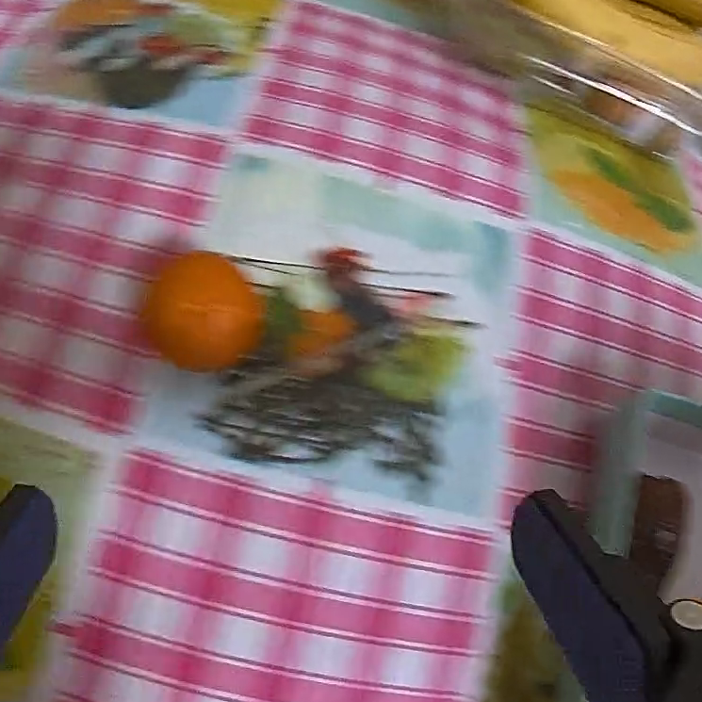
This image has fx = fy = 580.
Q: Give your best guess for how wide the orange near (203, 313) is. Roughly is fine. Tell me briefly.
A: 3 cm, roughly.
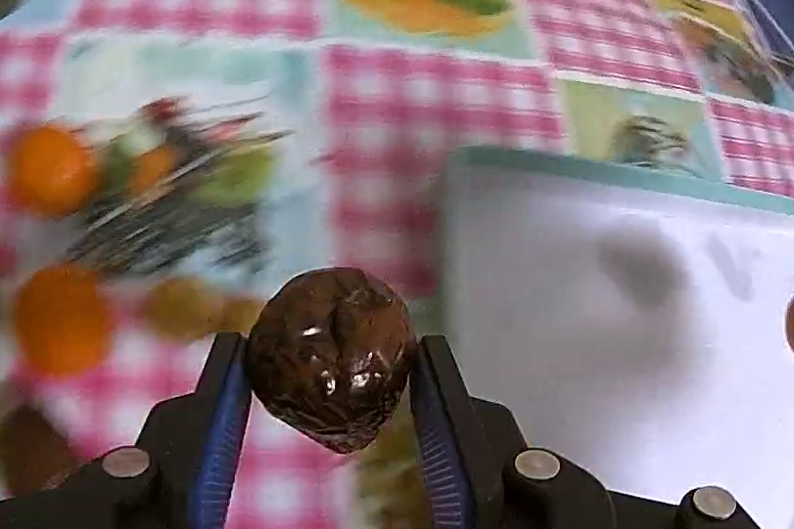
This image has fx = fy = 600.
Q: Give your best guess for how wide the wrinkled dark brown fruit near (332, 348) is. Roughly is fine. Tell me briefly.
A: 3 cm, roughly.
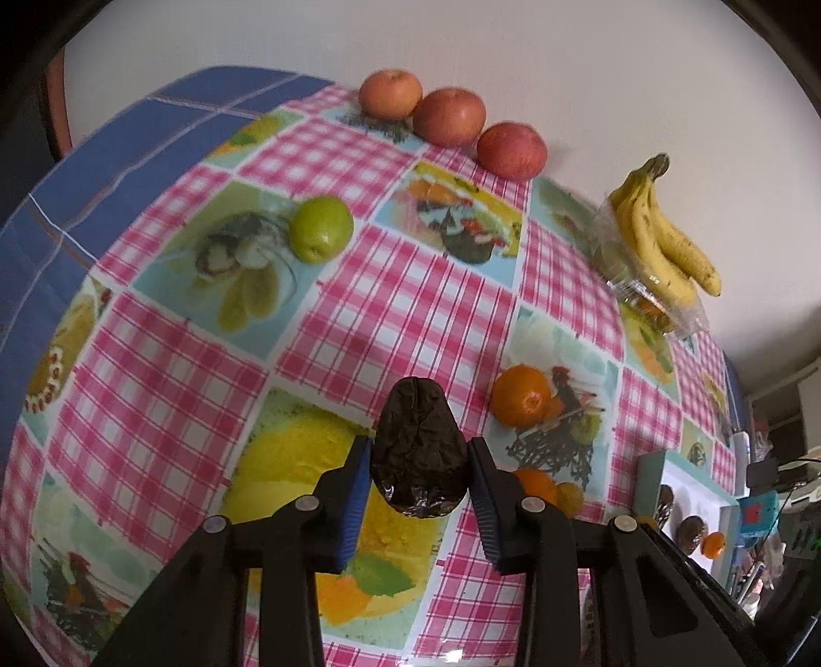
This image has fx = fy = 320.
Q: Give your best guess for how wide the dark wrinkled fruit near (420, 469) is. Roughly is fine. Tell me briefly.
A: 3 cm, roughly.
